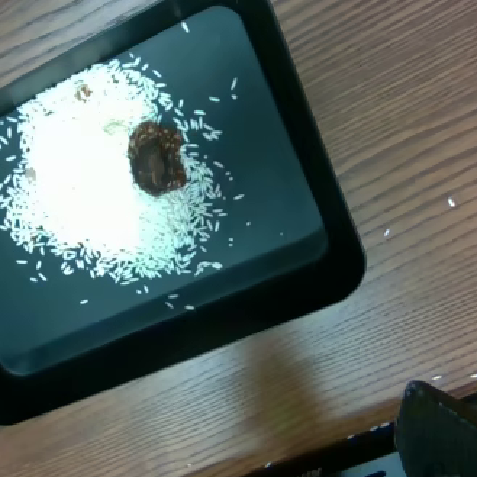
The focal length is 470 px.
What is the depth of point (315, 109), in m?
0.276
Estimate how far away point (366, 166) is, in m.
0.286
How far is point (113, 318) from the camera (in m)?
0.328
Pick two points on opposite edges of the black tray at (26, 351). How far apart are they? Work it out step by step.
Physical span ≈ 19.9 cm
Edge pixels: (27, 74), (179, 359)
Span in pixels = √((179 - 27)² + (359 - 74)²) = 323 px
